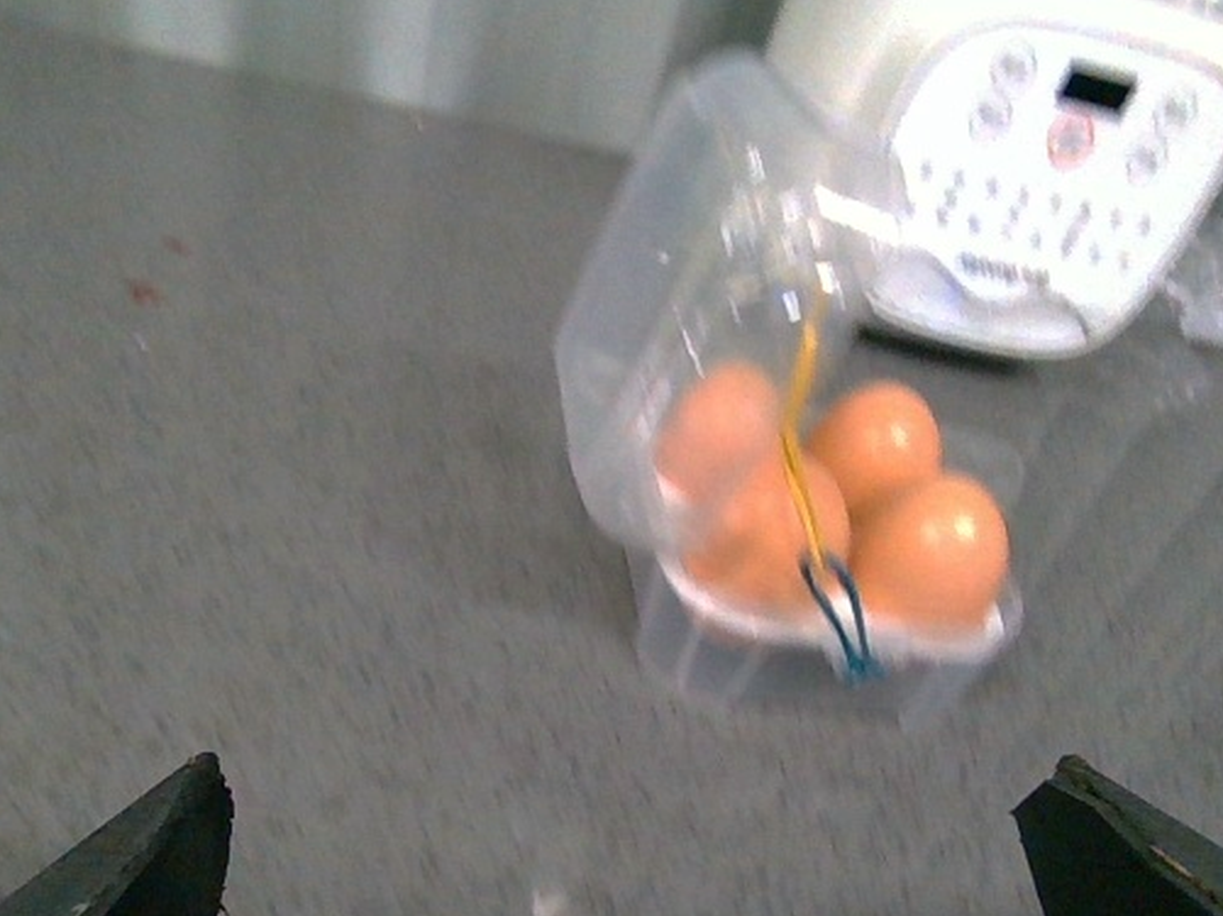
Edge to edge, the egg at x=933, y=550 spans 3.7 centimetres.
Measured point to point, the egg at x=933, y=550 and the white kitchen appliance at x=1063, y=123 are 27.2 centimetres apart.
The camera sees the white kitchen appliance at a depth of 39.6 centimetres.
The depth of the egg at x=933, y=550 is 23.3 centimetres.
